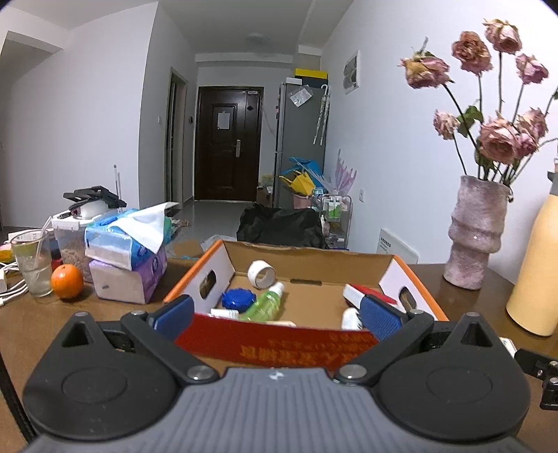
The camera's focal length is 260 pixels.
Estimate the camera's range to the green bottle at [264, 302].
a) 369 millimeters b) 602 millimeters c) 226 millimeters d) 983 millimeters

a)

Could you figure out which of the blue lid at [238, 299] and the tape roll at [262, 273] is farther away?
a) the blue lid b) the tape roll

b)

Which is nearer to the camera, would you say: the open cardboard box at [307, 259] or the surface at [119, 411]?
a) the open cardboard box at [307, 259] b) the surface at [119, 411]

b)

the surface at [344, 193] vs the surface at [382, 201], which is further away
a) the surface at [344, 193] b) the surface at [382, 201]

a)

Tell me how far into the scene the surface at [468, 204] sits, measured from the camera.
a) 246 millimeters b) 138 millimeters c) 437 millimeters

c)

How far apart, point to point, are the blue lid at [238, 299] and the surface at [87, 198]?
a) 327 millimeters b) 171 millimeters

a)

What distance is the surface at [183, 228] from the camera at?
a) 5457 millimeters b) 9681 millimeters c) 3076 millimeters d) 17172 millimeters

c)

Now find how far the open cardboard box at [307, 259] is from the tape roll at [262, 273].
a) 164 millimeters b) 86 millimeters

b)

